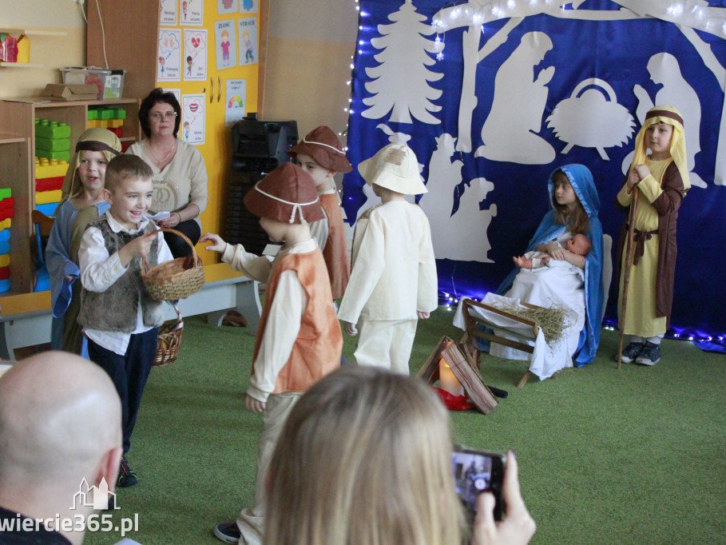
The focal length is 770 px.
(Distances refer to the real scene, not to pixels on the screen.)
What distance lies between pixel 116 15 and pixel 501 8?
2903 millimetres

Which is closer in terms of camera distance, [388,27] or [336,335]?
[336,335]

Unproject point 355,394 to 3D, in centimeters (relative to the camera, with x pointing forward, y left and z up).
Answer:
(104, 1, -16)

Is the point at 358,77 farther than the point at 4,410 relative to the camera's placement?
Yes

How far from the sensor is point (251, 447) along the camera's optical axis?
3564 mm

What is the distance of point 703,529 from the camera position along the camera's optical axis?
3.06 meters

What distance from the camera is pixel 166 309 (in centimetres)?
451

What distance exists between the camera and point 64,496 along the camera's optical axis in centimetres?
123

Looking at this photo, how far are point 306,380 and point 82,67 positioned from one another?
13.5ft

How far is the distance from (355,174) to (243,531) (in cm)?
396

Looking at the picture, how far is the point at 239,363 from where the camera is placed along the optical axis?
462cm

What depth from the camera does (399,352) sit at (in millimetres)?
3705

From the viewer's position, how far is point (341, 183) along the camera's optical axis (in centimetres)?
655

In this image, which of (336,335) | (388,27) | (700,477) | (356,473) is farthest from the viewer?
(388,27)

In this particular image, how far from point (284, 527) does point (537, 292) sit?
162 inches

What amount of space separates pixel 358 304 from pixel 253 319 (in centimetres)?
182

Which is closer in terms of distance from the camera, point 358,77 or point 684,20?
point 684,20

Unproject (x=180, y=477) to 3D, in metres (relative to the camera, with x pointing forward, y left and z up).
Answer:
(3.25, 0.76, -0.86)

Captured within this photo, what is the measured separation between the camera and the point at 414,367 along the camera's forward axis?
4.75 m

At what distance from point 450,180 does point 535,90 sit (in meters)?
0.92

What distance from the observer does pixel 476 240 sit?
6.04 metres

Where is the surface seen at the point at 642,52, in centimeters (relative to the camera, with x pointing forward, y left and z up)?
(529, -192, 151)

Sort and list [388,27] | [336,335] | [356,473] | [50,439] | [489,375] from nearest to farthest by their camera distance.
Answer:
[356,473]
[50,439]
[336,335]
[489,375]
[388,27]
